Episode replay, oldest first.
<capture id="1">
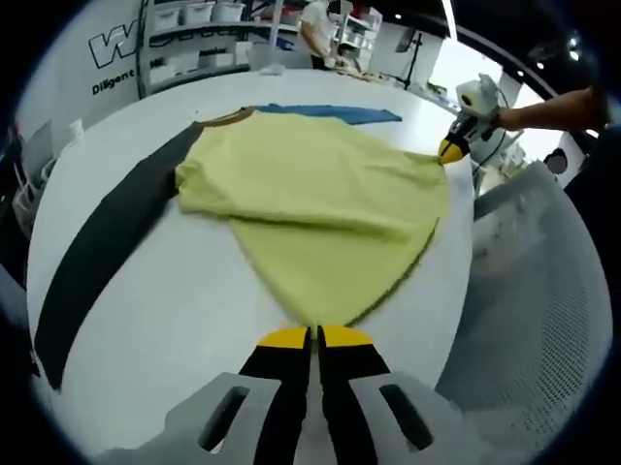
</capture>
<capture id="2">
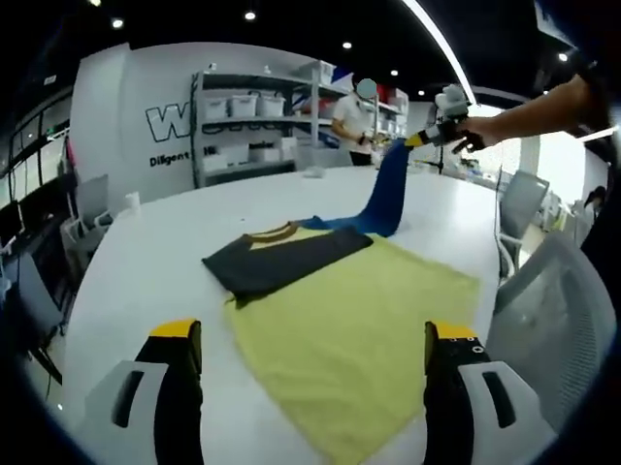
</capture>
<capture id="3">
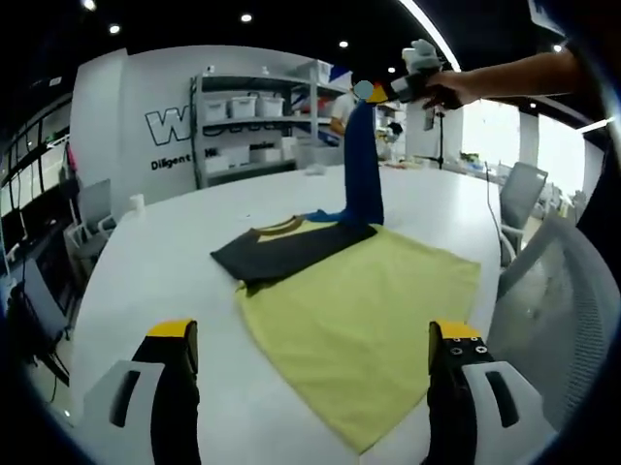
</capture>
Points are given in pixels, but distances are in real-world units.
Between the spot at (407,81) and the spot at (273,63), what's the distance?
319.5 centimeters

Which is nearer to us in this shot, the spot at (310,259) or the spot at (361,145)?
the spot at (310,259)

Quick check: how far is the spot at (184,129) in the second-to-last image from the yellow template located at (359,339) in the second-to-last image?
274.4 centimeters

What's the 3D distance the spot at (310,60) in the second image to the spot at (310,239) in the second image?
373.3 centimeters

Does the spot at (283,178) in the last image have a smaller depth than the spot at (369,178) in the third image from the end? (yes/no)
no

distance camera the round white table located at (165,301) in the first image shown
12.4 centimeters

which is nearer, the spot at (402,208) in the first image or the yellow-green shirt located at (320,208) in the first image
the yellow-green shirt located at (320,208) in the first image

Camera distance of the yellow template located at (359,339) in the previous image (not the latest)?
21.0 centimeters

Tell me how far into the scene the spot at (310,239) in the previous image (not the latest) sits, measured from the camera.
43.0 centimeters

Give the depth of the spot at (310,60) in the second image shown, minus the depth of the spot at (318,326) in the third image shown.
244.7 centimeters

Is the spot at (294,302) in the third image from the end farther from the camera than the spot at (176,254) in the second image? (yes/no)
no

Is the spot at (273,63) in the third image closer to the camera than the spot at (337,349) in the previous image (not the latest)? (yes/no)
no

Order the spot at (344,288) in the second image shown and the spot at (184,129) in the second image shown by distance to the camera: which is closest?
the spot at (344,288) in the second image shown

